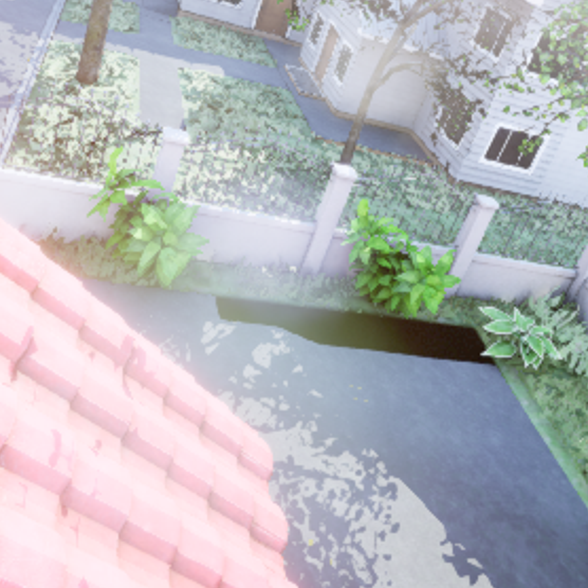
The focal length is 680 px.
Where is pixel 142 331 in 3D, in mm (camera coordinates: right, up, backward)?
(-2402, -485, -11391)

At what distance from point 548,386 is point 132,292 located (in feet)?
27.0

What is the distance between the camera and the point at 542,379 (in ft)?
45.7

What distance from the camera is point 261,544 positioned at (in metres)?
4.84

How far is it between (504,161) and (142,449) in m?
18.7

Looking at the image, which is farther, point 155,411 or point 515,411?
point 515,411

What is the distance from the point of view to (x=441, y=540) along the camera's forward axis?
10.0 meters

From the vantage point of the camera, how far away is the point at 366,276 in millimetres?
13408

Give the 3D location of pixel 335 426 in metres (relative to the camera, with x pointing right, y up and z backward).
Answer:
(0.66, -1.91, -11.09)

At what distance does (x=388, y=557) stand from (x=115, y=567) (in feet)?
22.3

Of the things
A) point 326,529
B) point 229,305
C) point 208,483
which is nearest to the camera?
point 208,483

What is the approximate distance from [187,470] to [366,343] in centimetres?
889

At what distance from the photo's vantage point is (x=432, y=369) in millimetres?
13087

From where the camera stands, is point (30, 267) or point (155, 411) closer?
point (30, 267)

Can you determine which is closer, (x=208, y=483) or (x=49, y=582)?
(x=49, y=582)

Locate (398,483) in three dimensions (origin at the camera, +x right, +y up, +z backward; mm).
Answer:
(1548, -2607, -10594)

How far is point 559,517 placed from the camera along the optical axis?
36.4 feet

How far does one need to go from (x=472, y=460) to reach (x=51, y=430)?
9182 millimetres

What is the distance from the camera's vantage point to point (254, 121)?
776 inches

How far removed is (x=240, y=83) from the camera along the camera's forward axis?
21.9m

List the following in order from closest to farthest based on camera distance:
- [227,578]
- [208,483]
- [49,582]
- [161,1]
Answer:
[49,582] < [227,578] < [208,483] < [161,1]

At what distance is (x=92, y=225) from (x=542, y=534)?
8.81 meters

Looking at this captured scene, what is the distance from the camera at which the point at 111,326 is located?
444 cm
